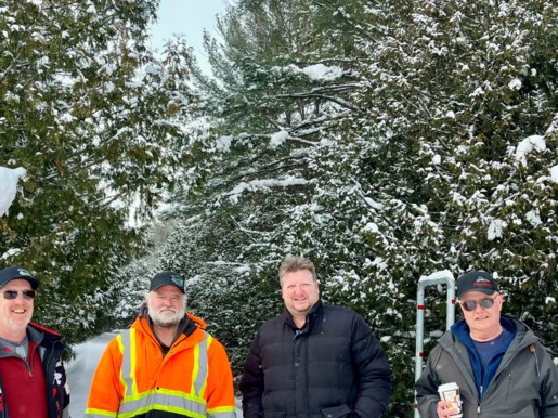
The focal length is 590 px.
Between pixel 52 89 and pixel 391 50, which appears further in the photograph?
pixel 391 50

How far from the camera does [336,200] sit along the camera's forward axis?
12.0 m

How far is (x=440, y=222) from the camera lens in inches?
415

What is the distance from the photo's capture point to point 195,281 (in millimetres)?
18738

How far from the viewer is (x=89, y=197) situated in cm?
963

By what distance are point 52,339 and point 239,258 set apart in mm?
14001

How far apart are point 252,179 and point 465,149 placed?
848 centimetres

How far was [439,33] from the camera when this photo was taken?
11.0 m

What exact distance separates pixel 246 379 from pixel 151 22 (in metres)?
10.7

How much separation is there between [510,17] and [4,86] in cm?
810

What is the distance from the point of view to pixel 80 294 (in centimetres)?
994

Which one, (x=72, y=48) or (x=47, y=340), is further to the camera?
(x=72, y=48)

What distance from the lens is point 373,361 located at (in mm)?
3394

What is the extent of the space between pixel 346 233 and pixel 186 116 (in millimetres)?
3900

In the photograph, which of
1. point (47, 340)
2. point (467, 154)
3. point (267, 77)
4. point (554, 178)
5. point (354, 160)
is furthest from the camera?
point (267, 77)

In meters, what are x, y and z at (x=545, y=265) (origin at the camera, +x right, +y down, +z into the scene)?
(3.78, 0.83, 8.64)

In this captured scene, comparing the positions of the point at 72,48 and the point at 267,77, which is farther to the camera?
the point at 267,77

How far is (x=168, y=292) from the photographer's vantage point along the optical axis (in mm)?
3356

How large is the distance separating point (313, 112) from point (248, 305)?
648 centimetres

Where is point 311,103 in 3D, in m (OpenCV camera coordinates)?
(0.97, -3.24, 18.66)

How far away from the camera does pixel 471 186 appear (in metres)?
9.80

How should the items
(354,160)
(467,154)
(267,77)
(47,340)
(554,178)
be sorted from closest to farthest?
(47,340)
(554,178)
(467,154)
(354,160)
(267,77)

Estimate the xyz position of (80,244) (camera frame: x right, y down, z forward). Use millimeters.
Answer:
(-3285, 581, 9454)
